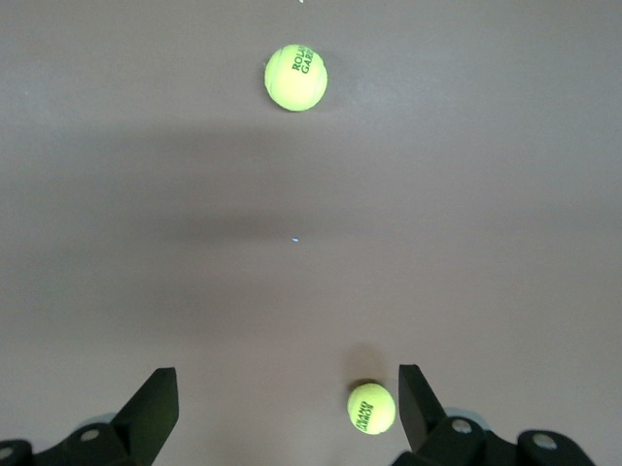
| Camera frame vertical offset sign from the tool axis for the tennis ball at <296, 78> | Up. |
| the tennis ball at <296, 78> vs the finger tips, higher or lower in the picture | Higher. |
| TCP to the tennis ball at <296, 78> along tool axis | 24.9 cm. |
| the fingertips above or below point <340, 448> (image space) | Above. |
